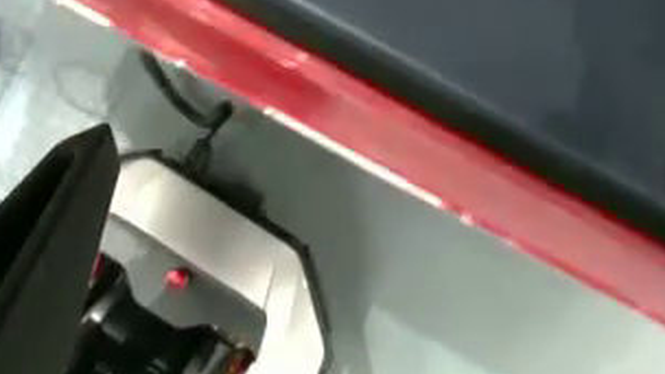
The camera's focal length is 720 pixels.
**From this vantage point, how far off is point column 154, row 103?
A. 223.7 cm B. 104.3 cm**
B

**Less than 50 cm from the camera: is that where point column 154, row 285 is?
A. No B. Yes**
A

**I want to know how far point column 222, row 267 is from the camera.
A. 90.6 cm B. 177.6 cm**
A

**For this image, determine the depth of point column 429, row 361.
A. 100.1 cm B. 167.8 cm**
A

**Give me the range from the camera to point column 576, row 99.
A. 18.9 cm B. 38.2 cm**
A

**Estimate the distance between the camera and point column 467, row 274.
A. 100.0 cm B. 64.1 cm**
A

**how far is it point column 154, row 285 to point column 154, row 103
A. 28.2 cm B. 50.5 cm C. 8.7 cm D. 15.7 cm**
A

**Find the depth of point column 248, row 348.
A. 46.6 cm B. 11.4 cm C. 94.2 cm D. 23.1 cm**
C

